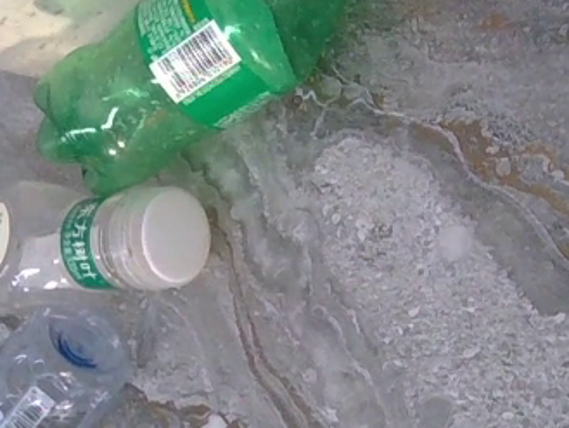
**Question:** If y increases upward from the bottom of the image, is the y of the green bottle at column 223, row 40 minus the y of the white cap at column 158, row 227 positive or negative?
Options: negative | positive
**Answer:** positive

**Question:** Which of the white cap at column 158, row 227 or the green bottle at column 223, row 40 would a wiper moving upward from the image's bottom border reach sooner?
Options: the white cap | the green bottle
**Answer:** the white cap

